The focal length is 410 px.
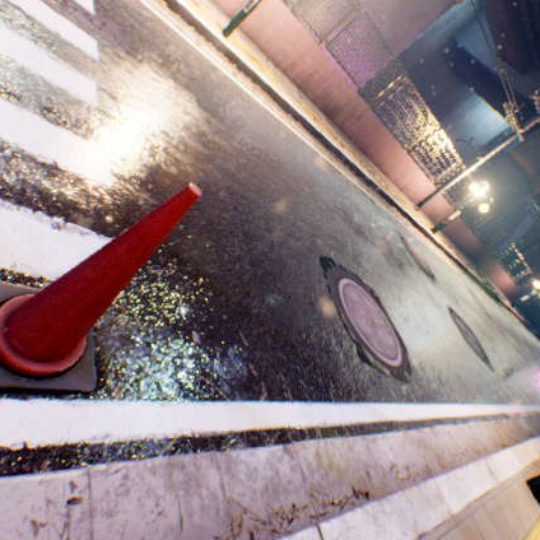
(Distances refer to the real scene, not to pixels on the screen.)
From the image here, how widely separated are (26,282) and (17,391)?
1.43 feet

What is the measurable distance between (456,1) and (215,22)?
310 inches

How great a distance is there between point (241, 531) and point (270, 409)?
2.10ft

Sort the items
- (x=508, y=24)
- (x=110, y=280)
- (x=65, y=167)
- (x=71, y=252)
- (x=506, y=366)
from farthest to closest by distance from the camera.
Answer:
(x=508, y=24)
(x=506, y=366)
(x=65, y=167)
(x=71, y=252)
(x=110, y=280)

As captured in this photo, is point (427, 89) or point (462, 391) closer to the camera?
point (462, 391)

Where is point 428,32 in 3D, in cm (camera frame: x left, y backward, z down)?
(-906, -2098, -1361)

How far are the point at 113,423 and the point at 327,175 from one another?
616 cm

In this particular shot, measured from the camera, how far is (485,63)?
65.4 feet

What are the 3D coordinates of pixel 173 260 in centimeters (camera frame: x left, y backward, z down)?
(53, -244, -7)

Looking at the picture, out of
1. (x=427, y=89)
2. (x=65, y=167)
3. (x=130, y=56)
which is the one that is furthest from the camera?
(x=427, y=89)

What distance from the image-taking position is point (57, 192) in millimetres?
2087

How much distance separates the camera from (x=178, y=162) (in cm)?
319

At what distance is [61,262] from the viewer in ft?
6.14

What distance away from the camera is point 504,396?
7211 mm

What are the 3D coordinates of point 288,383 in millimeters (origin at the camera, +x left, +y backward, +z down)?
(-129, -2562, 673)

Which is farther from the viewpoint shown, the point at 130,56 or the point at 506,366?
the point at 506,366

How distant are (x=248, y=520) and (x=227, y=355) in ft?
2.49

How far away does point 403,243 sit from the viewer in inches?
348

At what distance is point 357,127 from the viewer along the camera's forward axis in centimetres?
1080

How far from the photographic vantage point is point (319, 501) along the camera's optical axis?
7.04 ft

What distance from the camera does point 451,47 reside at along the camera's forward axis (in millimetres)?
22184

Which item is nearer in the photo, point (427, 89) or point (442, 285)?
point (442, 285)

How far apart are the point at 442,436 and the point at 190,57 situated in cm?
514
